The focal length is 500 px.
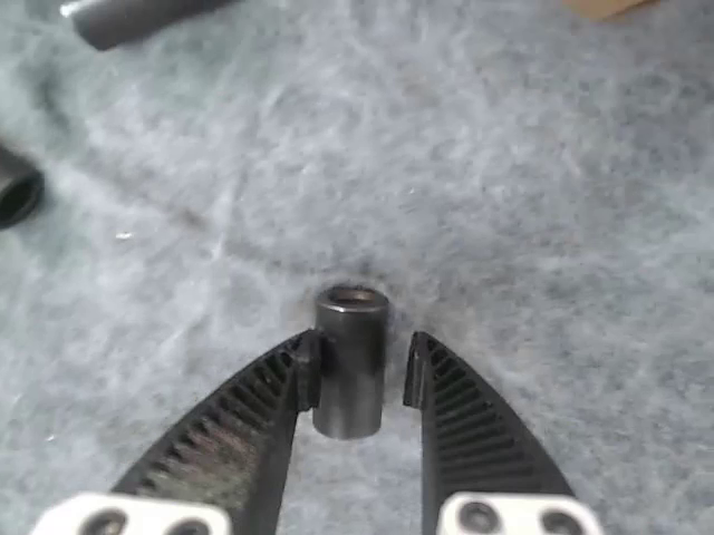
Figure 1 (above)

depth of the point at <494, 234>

5.0 inches.

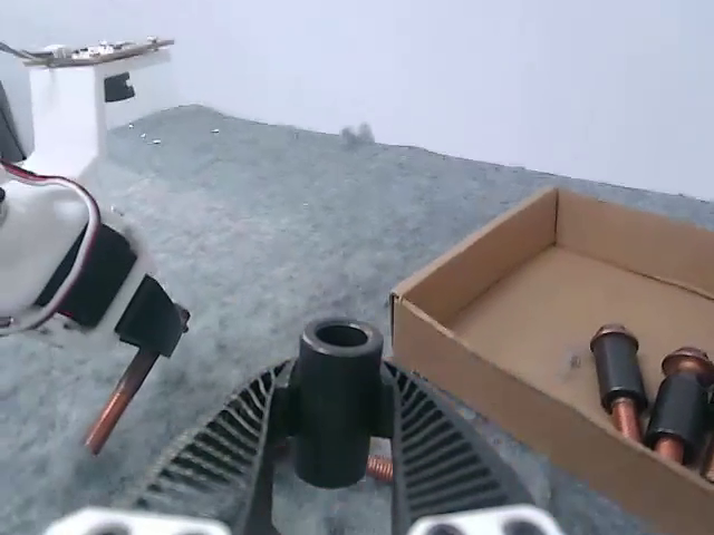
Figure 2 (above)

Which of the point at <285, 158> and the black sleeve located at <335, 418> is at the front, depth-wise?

The black sleeve located at <335, 418>.

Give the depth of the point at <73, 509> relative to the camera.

7.7 inches.

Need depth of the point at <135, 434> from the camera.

8.8 inches.

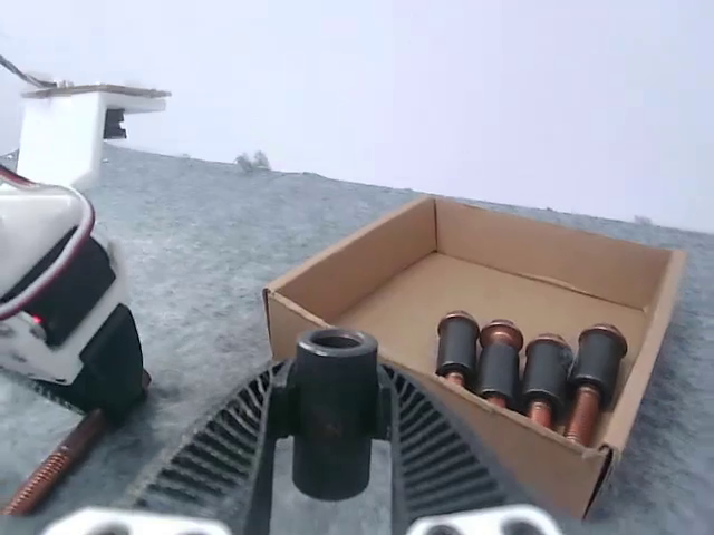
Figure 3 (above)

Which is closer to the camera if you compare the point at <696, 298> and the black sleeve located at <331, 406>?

The black sleeve located at <331, 406>.

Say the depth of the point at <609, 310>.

11.3 inches.

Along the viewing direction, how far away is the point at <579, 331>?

10.7 inches.

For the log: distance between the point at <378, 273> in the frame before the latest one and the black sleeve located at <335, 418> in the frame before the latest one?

8.5 inches.

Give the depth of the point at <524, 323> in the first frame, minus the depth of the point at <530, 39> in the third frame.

-10.1 inches.

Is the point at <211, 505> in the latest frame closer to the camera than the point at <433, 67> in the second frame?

Yes.

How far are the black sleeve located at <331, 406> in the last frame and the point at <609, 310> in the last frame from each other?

9.1 inches.

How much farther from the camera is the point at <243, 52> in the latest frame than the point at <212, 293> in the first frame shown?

14.4 inches.

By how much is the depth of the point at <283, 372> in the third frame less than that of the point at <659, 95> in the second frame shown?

10.3 inches.

